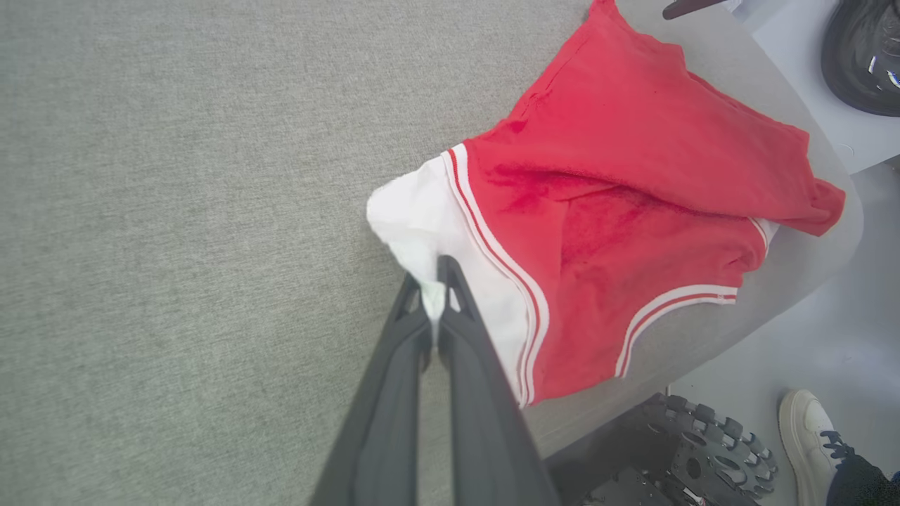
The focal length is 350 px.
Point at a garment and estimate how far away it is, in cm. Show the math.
Position in the image: (605, 209)
Opposite edges: (515, 106), (688, 304)
Size in pixels = sqrt((688 - 515)^2 + (304 - 106)^2) = 263 px
Real size: about 20.1 cm
Distance from the camera = focal length * real size / size in pixels = 350 * 20.1 / 263 = 26.7 cm
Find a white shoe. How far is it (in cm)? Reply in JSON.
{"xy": [817, 450], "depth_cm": 64.7}
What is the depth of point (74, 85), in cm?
18.1
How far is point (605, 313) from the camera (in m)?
0.23
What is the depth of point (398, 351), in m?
0.07
